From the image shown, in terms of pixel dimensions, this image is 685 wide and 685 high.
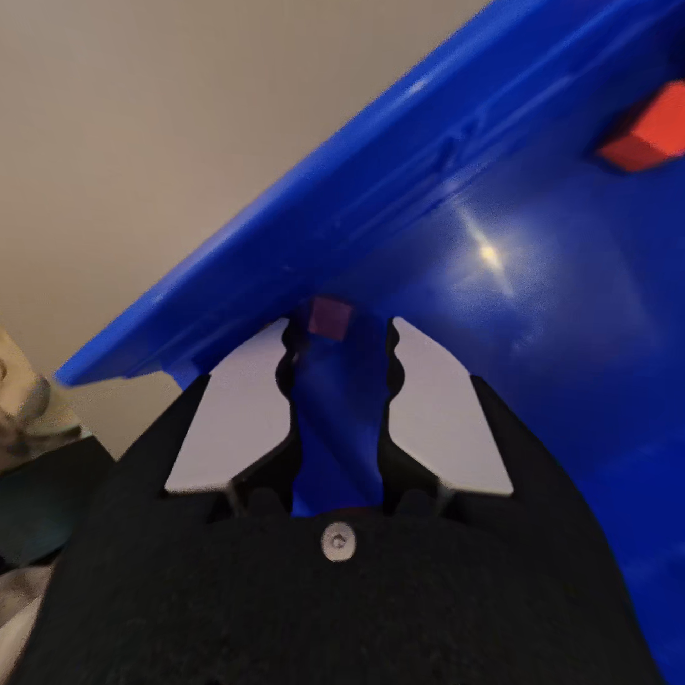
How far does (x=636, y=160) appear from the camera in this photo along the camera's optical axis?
0.129 metres

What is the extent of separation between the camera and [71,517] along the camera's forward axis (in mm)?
302

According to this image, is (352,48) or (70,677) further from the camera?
(352,48)

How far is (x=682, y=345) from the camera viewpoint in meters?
0.153

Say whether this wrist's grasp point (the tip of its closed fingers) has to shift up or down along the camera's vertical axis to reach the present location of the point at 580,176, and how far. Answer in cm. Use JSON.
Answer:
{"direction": "up", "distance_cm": 7.2}

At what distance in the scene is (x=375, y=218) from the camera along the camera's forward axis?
0.365 feet

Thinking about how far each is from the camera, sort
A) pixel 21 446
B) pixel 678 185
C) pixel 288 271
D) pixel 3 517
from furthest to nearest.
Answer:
pixel 21 446, pixel 3 517, pixel 678 185, pixel 288 271

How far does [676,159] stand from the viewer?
0.443ft

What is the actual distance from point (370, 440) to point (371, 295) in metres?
0.095

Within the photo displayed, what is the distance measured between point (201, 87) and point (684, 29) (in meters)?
0.223

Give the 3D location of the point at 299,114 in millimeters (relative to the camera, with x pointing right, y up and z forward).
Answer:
(-23, 120, 151)

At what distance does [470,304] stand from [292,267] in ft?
0.351

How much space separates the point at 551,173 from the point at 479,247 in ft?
0.151

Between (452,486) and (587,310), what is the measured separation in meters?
0.151

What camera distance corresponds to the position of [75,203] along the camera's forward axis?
177mm

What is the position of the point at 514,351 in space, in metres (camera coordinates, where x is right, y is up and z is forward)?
(0.099, -0.005, 0.165)

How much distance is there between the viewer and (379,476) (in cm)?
19.6

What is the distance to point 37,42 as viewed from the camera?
0.158 m

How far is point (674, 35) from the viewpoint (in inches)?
4.86

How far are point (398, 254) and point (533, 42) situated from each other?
0.100 meters

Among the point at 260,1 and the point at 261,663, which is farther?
the point at 260,1

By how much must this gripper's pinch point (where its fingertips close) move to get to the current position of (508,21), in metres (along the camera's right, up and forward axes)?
(0.031, 0.049, -0.091)

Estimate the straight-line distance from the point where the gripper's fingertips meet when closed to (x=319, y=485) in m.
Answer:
0.097

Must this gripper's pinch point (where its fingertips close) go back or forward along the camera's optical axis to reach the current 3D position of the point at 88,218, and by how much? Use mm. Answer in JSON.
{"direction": "forward", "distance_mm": 35}

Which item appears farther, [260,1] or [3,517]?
[3,517]

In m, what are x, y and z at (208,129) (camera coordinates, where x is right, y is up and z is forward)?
(-0.074, 0.117, 0.158)

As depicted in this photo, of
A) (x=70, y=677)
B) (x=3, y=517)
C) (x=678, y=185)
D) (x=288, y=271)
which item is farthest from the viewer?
(x=3, y=517)
